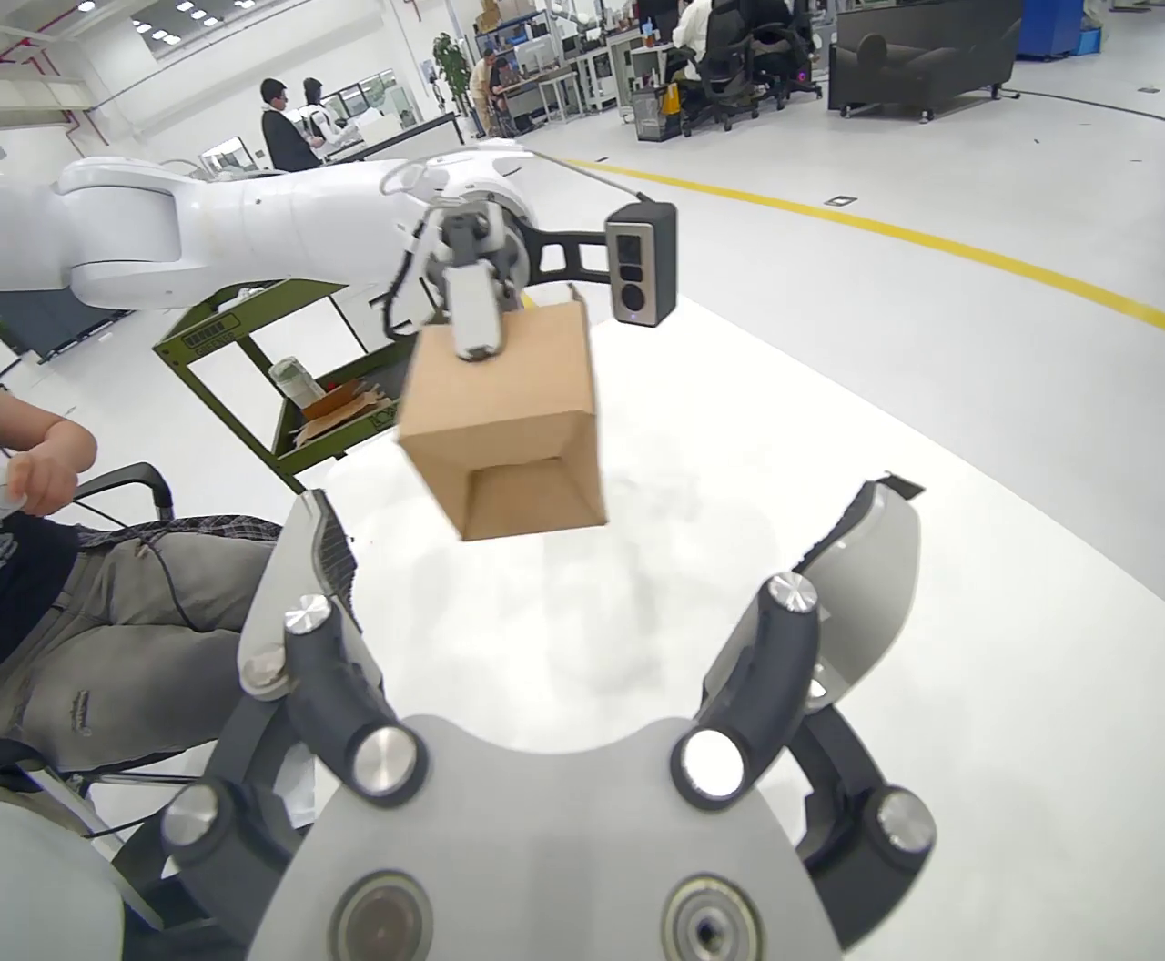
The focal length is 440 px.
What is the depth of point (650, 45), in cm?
268.7
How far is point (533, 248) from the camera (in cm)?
29.6
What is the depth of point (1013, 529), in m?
0.30
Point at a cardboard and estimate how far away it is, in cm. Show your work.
Pixel: (499, 435)
Opposite edges: (399, 434), (595, 412)
Apparent size = sqrt((595 - 399)**2 + (434 - 412)**2) = 197 px
True size ~ 7.8 cm
Depth = focal length * true size / apparent size = 440 * 7.8 / 197 = 17.4 cm
